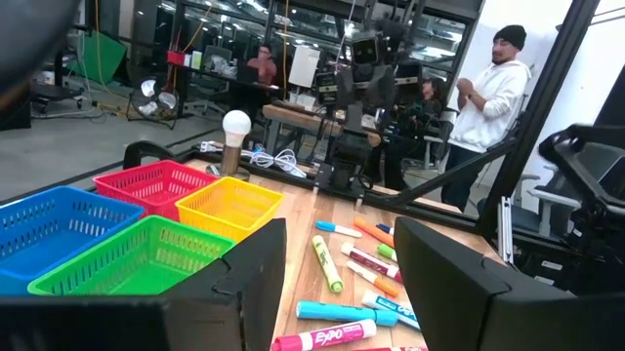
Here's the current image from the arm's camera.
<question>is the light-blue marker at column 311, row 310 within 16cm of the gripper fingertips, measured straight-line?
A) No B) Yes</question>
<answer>A)</answer>
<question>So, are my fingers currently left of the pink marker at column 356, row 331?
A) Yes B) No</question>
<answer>A)</answer>
